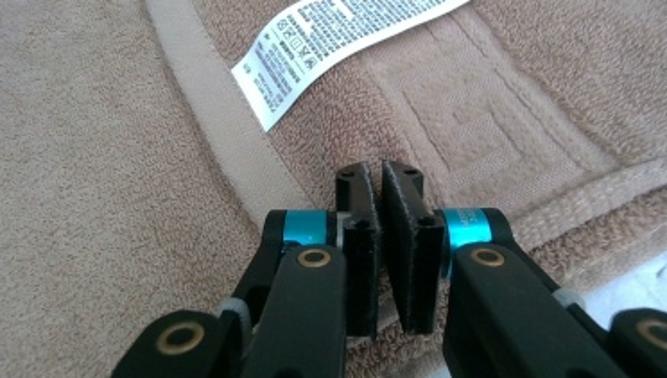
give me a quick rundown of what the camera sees A black two-finger gripper with teal bands and brass-coloured pivot rings is pointing at brown terry cloth with smooth woven bands. A white printed care tag lies across the cloth near the top. There's a bit of a pale surface showing at the lower right.
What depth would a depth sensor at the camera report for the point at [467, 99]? Approximately 11.6 cm.
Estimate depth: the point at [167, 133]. Approximately 13.1 cm.
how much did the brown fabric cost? Can't tell the price from this photo.
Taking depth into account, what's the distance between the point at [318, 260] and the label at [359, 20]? Approximately 10.1 cm.
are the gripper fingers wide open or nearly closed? They're nearly closed, with just a narrow gap between the tips.
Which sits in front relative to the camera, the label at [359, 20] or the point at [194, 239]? The point at [194, 239].
